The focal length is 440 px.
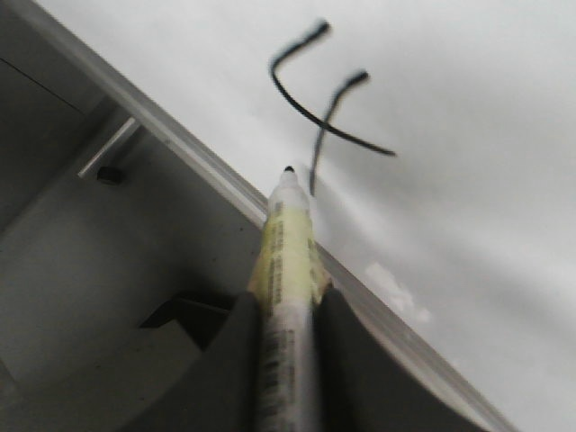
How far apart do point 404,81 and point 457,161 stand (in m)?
0.03

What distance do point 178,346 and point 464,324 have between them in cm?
72.8

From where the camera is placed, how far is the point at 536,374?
0.17m

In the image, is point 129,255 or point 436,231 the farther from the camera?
point 129,255

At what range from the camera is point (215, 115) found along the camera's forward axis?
0.743ft

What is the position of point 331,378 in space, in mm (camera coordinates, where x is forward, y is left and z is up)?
(87, -8, -34)

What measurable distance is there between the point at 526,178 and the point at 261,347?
10.1 cm

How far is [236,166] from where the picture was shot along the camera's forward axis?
0.771 feet

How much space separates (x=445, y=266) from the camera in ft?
0.58

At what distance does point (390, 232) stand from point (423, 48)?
0.08 meters

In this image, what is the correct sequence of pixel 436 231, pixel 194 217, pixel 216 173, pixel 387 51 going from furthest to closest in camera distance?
pixel 194 217, pixel 216 173, pixel 436 231, pixel 387 51

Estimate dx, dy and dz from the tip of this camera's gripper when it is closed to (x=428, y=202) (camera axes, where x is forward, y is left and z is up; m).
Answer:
(0.051, -0.052, 0.033)

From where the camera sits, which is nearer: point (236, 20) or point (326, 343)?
point (326, 343)

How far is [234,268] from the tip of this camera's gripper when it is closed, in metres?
0.97

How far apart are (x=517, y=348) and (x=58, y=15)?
30.9 cm

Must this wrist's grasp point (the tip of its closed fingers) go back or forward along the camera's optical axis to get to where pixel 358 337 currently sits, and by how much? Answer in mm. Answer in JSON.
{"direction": "back", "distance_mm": 28}

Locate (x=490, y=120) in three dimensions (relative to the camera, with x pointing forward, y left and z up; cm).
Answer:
(13.9, -6.3, 2.7)

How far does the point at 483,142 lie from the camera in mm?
144

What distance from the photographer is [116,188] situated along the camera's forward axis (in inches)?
47.15

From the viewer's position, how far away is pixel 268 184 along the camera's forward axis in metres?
0.23

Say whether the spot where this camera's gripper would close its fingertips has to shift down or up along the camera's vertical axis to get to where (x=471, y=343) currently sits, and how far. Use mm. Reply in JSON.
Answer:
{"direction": "down", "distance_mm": 26}

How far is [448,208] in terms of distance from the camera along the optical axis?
16.4 centimetres

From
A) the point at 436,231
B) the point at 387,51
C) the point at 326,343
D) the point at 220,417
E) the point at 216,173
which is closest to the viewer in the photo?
the point at 220,417

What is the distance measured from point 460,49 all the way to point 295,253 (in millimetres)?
79

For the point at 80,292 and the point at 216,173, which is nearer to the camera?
the point at 216,173

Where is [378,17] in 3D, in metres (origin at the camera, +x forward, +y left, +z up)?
(0.146, -0.029, 0.062)

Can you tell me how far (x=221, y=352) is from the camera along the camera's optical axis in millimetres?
84
